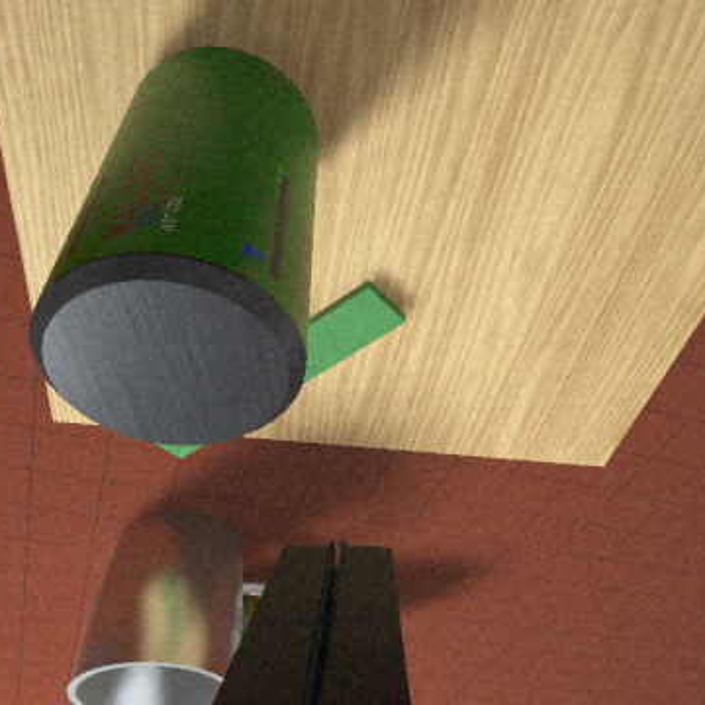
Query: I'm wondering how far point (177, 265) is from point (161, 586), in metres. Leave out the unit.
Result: 0.288
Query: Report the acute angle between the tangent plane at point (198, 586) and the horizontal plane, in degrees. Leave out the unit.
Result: 86
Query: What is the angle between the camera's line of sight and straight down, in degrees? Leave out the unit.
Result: 44
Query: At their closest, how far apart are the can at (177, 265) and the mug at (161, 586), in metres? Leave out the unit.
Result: 0.214
